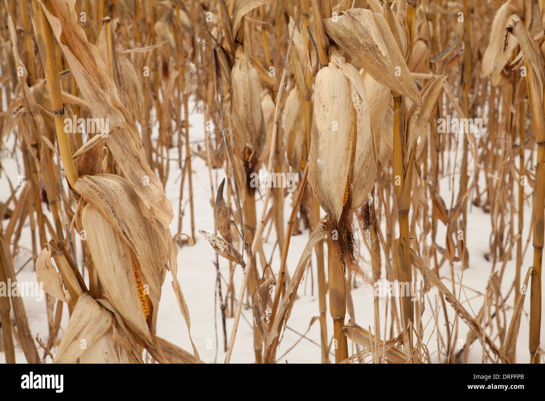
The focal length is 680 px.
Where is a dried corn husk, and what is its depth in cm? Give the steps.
Pixel: (341, 141)
Opposite edges: (334, 52), (338, 220)
Size in the image = √((338 - 334)² + (220 - 52)²) = 168 px
Physical size ≈ 23.0 cm
Distance from the camera = focal length · physical size / size in the image = 680 · 23.0 / 168 = 93.1 cm
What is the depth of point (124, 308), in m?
0.906
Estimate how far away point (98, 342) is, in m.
0.907
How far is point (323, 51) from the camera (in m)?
0.952
